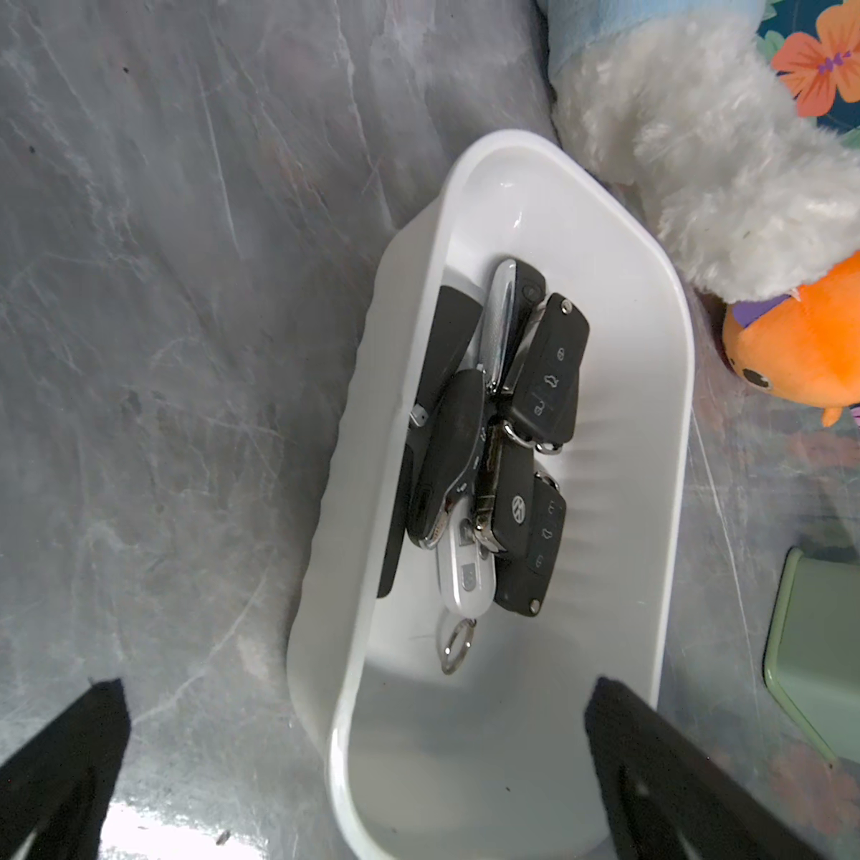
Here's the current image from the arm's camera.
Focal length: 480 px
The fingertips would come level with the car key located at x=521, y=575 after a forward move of twelve centimetres.
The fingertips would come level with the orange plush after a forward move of twenty-four centimetres.
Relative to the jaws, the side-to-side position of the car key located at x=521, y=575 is eight centimetres right.
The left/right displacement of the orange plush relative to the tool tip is thirty centimetres right.
